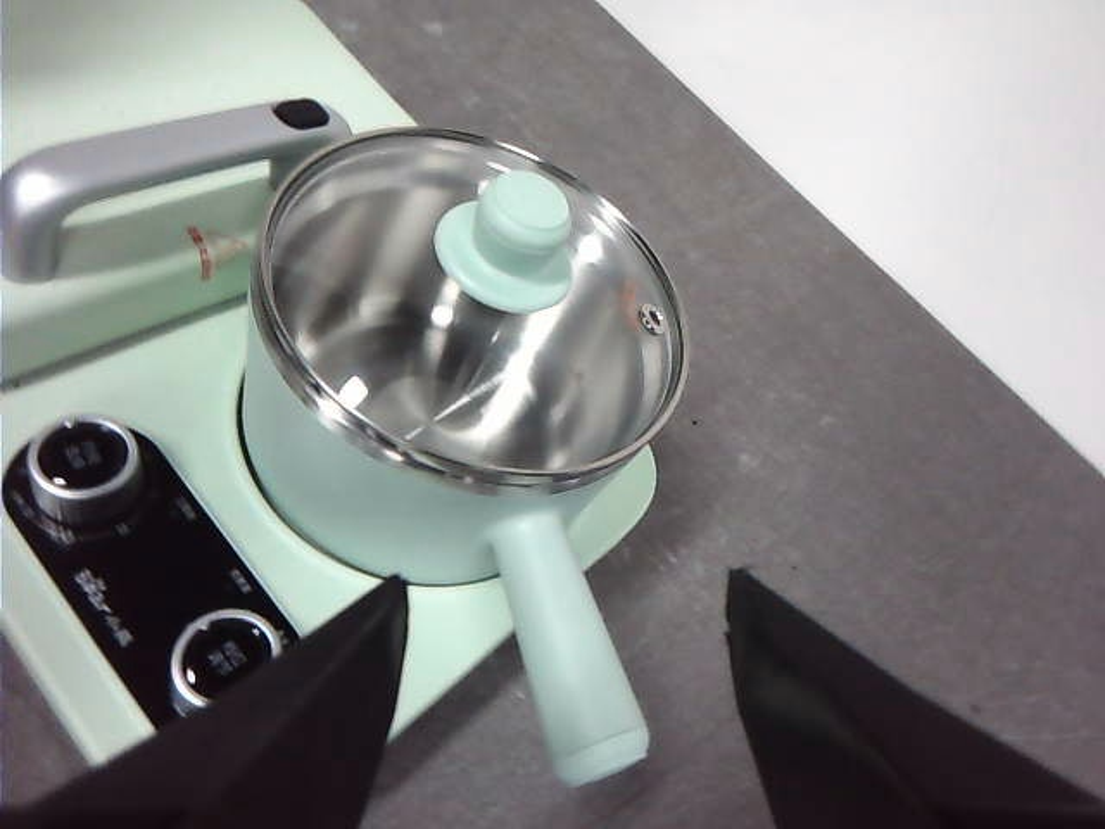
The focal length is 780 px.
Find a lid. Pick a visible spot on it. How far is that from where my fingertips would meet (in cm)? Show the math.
Where the fingertips would meet: pixel (572, 599), depth: about 12.3 cm
Lid: pixel (470, 358), depth: about 29.7 cm
Ahead = object depth - fingertip depth = 29.7 - 12.3 = 17.4 cm
Right of the fingertips: about -3.8 cm
Down from the fingertips: about -5.0 cm
Distance = sqrt(ahead^2 + right^2 + down^2) = sqrt(17.4^2 + (-3.8)^2 + (-5.0)^2) = 18.5 cm
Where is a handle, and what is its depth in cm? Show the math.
Position in the image: (593, 721)
Edge pixels: (523, 516), (609, 773)
Apparent size = sqrt((609 - 523)^2 + (773 - 516)^2) = 271 px
True size: about 8.3 cm
Distance = focal length * true size / apparent size = 780 * 8.3 / 271 = 23.9 cm
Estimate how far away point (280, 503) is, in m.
0.294
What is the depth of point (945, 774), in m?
0.069
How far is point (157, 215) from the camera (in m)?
0.305
